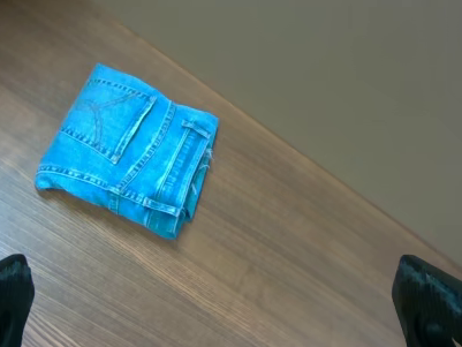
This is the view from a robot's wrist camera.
Operator: Does the jeans fit in 18 centimeters of space side to side?
Robot: no
Operator: Camera-to-jeans range? Measure in centimeters. A rough figure will do.
Robot: 54 centimeters from the camera.
